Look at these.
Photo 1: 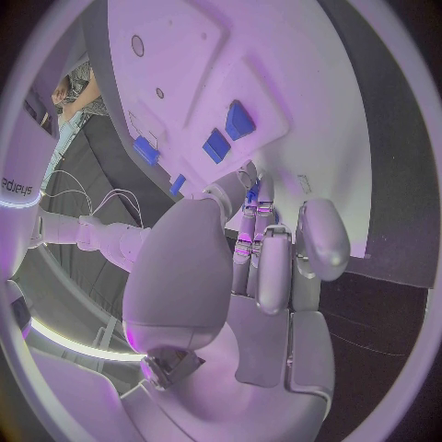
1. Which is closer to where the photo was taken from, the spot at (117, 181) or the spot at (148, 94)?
the spot at (148, 94)
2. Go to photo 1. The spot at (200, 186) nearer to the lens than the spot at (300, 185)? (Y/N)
N
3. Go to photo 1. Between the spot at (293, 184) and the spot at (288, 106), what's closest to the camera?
the spot at (288, 106)
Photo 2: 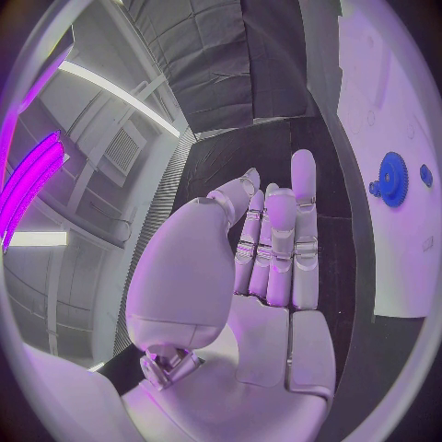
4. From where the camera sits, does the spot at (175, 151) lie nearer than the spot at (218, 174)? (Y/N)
N
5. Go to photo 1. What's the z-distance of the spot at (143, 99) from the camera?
about 5in
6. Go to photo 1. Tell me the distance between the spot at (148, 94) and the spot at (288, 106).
about 7in
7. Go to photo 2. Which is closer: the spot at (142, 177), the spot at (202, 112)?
the spot at (202, 112)
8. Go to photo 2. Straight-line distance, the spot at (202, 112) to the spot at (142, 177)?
about 55in
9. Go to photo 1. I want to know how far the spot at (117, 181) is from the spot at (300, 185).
about 54in
